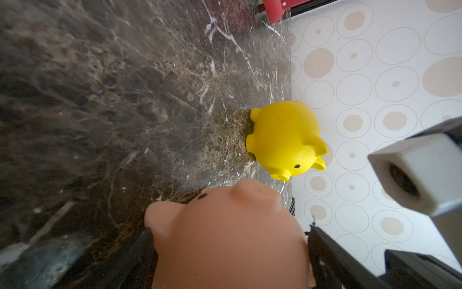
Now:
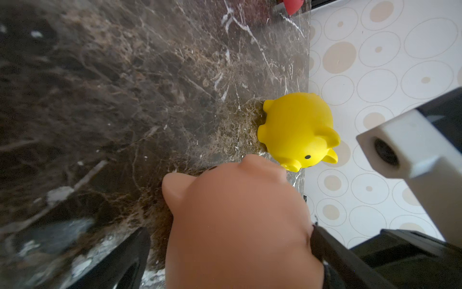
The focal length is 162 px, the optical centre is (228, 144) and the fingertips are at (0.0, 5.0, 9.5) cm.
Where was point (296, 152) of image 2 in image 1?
[286, 162]
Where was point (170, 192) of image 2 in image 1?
[154, 227]
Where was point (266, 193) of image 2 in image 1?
[261, 226]
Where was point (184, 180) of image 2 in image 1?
[171, 211]
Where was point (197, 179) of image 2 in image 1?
[185, 209]
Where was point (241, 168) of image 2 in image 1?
[233, 198]
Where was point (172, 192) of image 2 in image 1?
[156, 226]
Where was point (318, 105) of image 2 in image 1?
[304, 114]
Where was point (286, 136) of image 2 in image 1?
[275, 146]
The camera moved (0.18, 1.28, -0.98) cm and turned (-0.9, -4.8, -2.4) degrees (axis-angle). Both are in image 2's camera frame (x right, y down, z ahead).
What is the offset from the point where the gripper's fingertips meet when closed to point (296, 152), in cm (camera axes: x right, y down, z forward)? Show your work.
In image 1: (286, 162)
Lens distortion: small, but non-square pixels can throw off triangulation
Depth by eye ≈ 22.7 cm
Right of the camera = (x − centre x) × depth ÷ focal length = (296 − 228) × 22.7 ÷ 162 = 9.5 cm
Down from the camera = (y − centre y) × depth ÷ focal length = (152 − 144) × 22.7 ÷ 162 = 1.1 cm
Offset = (right, down, depth) − fingertips = (9.5, 1.1, 22.7) − (0.0, 5.0, 9.5) = (9.5, -3.9, 13.2) cm
Between the fingers? no
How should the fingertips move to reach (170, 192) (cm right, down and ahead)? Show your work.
In image 1: (154, 227)
Lens distortion: small
With the camera's turn undone = (154, 227) rotated by (0.9, 4.8, 2.4) degrees = (167, 218)
Shift in y = 218 − 192 = 26 px
Pixels from centre = 218 − 144 = 74 px
Depth = (focal length × move down − pixels from centre × move ahead) ÷ shift = (162 × 1.28 − 74 × (-0.98)) ÷ 26 = (207.36 − (-72.52)) ÷ 26 = 279.88 ÷ 26 = 10.8 cm
Right of the camera ≈ -3.9 cm
Down from the camera ≈ 3.0 cm
Offset = (right, down, depth) − fingertips = (-3.9, 3.0, 10.8) − (0.0, 5.0, 9.5) = (-3.9, -2.0, 1.3) cm
Between the fingers? no
